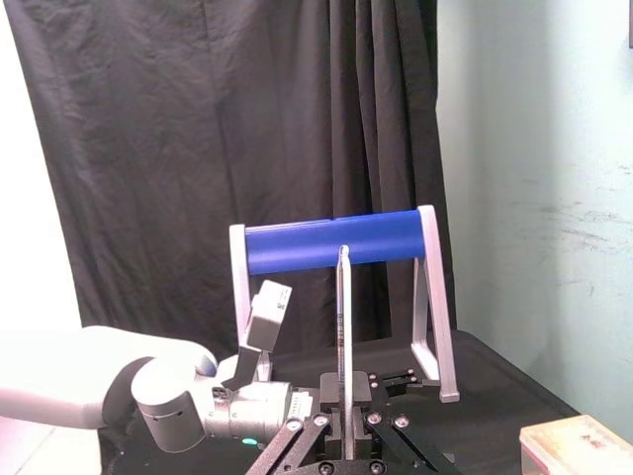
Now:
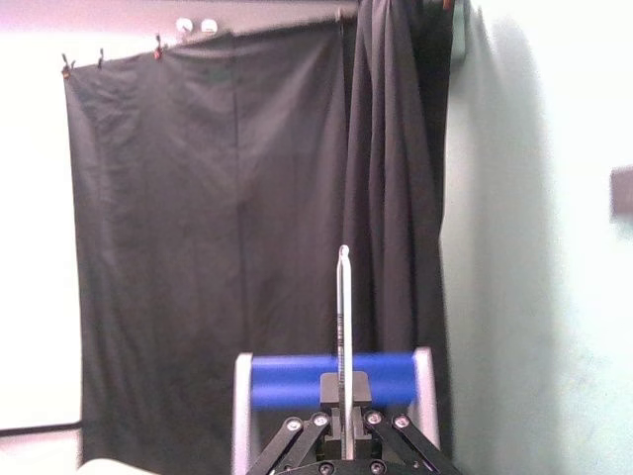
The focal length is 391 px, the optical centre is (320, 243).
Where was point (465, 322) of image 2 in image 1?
[463, 210]
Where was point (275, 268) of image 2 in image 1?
[263, 171]
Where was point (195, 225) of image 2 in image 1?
[172, 132]
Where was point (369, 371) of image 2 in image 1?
[372, 229]
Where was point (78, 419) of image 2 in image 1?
hidden
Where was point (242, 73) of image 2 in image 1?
out of view
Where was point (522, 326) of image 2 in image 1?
[524, 199]
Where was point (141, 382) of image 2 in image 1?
[140, 301]
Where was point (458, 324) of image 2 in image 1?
[456, 214]
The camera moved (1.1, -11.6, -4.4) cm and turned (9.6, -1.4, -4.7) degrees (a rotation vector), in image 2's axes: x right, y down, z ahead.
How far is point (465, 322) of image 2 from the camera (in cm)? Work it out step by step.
In image 1: (463, 210)
Lens distortion: small
Without the rotation = (463, 210) rotated by (-9.6, 1.4, 4.7) degrees = (474, 288)
Shift in y = 288 - 322 = -34 px
Pixels from centre = 288 - 243 = 45 px
Depth = (focal length * move down - pixels from centre * move ahead) / shift = (391 * (-11.6) - 45 * (-4.4)) / (-34) = (-4535.6 - (-198)) / (-34) = -4337.6 / (-34) = 127.6 cm
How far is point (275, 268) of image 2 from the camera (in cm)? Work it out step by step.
In image 1: (263, 171)
Lens distortion: small
Without the rotation = (263, 171) rotated by (-9.6, 1.4, 4.7) degrees = (277, 233)
Shift in y = 233 - 268 = -35 px
Pixels from centre = 233 - 243 = -10 px
Depth = (focal length * move down - pixels from centre * move ahead) / shift = (391 * (-11.6) - (-10) * (-4.4)) / (-35) = (-4535.6 - 44) / (-35) = -4579.6 / (-35) = 130.8 cm
